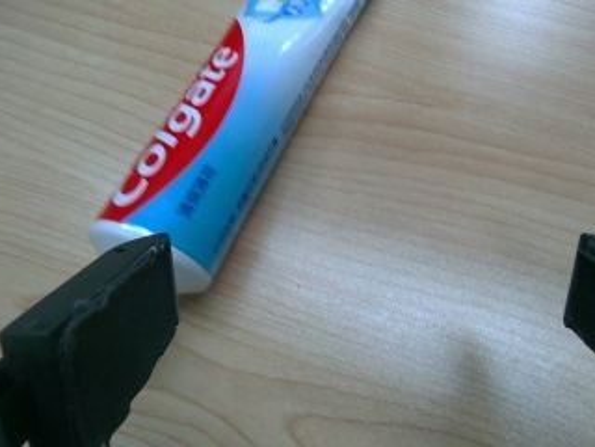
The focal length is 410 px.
Between point x=157, y=146 and point x=79, y=263, the nearer to the camera turns out to be point x=157, y=146.
In the real scene, point x=532, y=47 and point x=157, y=146 are separated by 169 millimetres, point to point.
Checking point x=279, y=149 against point x=105, y=349, the farther from the camera turns out to be point x=279, y=149.
Between point x=426, y=356 and point x=532, y=47, the one closer to the camera is point x=426, y=356.
From where the picture was taken, point x=224, y=261 is about 147 millimetres away.
